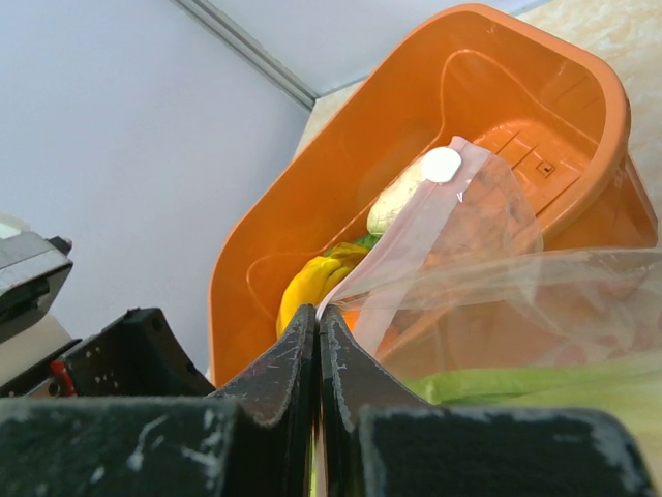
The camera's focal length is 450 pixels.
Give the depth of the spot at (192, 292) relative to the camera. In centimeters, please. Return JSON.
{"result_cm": 80.8}
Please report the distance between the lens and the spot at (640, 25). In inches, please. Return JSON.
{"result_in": 17.5}
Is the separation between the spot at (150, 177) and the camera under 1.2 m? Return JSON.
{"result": true}
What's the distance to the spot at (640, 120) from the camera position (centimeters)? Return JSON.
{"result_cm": 40.1}
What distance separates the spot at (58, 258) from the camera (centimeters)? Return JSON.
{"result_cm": 19.3}
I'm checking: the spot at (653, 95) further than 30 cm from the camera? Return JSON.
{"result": true}
